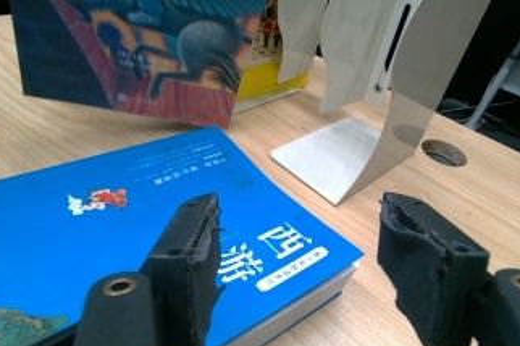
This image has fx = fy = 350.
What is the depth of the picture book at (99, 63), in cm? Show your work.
Actual size ≈ 16.8 cm
Opposite edges: (20, 63), (244, 63)
Size in the image = 244 − 20 = 224 px
Distance from the camera = focal length × actual size ÷ size in the image = 350 × 16.8 ÷ 224 = 26.2 cm
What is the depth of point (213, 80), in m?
0.305
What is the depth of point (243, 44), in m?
0.297
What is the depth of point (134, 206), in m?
0.217
